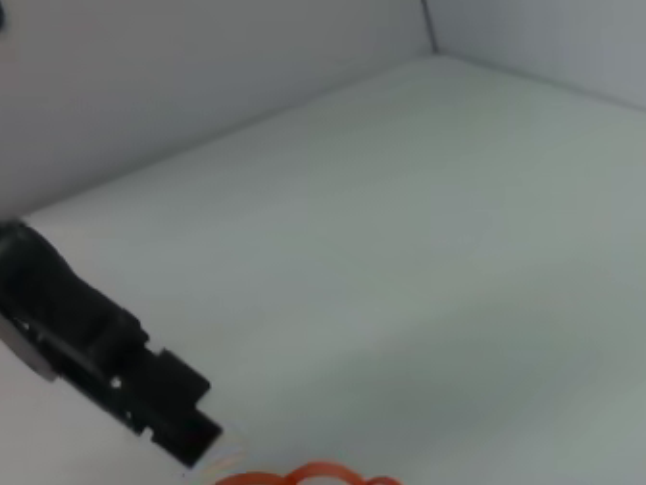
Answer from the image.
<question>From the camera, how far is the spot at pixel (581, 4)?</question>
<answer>688 mm</answer>
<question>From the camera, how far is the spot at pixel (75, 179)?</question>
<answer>822 mm</answer>
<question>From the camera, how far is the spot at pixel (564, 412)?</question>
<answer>436 mm</answer>
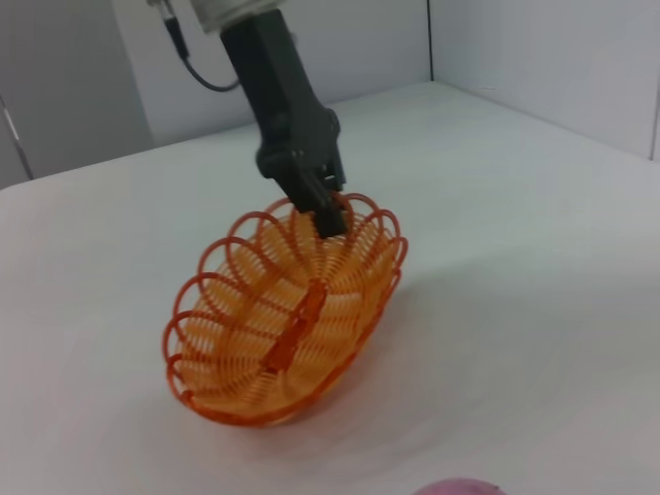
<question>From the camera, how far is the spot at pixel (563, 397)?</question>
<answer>332 mm</answer>
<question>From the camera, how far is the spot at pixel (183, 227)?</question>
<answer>585 mm</answer>
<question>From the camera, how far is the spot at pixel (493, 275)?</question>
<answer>439 mm</answer>
